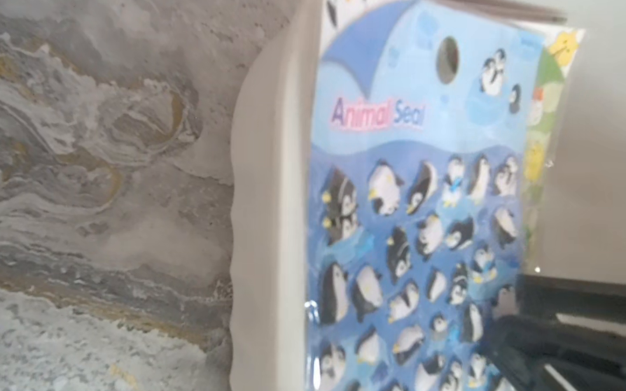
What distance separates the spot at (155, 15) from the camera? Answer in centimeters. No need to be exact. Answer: Estimated at 13 cm.
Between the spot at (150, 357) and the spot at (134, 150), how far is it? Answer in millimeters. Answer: ~57 mm
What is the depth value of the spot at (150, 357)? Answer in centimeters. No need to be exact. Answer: That's 13 cm.
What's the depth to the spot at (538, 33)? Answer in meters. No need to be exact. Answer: Maybe 0.13 m.
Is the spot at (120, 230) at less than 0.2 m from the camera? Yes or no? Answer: yes
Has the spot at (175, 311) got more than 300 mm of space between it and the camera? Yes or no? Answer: no
